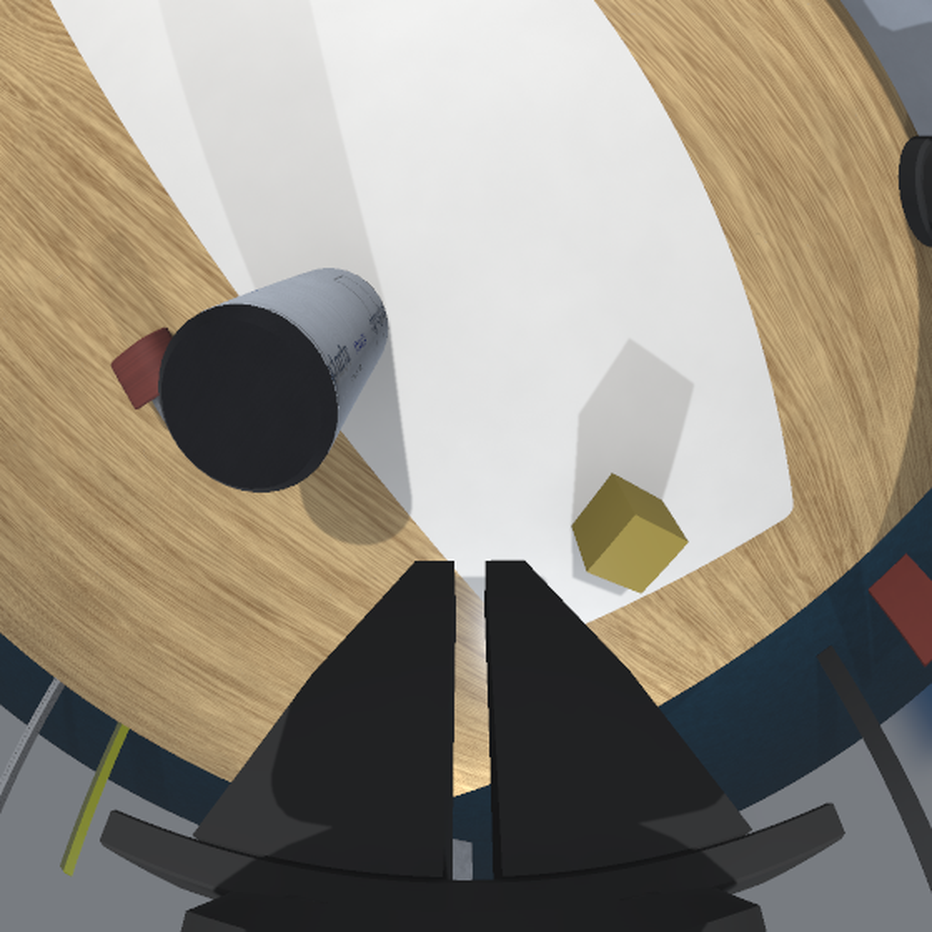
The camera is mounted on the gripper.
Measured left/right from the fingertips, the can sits 2.3 in left.
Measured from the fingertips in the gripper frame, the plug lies 7.2 in left, 0.6 in up and 5.5 in forward.
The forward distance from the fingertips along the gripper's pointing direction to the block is 5.2 in.
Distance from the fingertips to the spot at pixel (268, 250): 8.5 in.
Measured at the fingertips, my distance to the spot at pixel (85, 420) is 13.0 in.
